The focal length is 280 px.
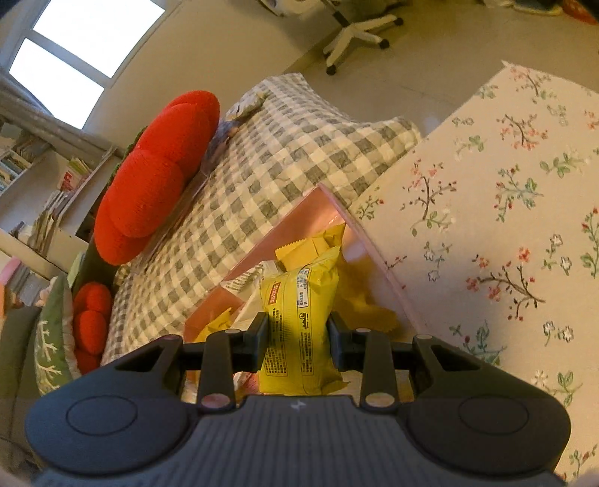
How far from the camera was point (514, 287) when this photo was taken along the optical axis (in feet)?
0.47

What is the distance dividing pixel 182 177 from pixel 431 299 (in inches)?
14.48

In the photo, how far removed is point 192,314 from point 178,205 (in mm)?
183

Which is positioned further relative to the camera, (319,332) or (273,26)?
(273,26)

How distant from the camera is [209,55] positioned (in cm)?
148.6

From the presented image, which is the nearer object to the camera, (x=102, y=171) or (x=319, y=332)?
(x=319, y=332)

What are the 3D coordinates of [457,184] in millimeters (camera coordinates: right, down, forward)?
(138, -61, 206)

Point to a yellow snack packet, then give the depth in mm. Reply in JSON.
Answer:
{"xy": [299, 299], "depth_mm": 126}

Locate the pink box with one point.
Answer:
(378, 258)

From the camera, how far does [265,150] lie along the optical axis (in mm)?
326

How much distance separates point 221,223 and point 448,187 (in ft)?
0.82

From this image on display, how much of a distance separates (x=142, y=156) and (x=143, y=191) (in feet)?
0.18

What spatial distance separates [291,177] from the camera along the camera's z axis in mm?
285

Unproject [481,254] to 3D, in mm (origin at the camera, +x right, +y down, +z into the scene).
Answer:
(133, -1, 170)

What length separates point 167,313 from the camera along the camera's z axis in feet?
1.17

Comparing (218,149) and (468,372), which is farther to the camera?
(218,149)

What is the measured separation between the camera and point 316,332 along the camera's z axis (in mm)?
121

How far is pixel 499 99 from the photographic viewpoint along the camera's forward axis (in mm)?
201

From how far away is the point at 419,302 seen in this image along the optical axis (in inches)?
7.47
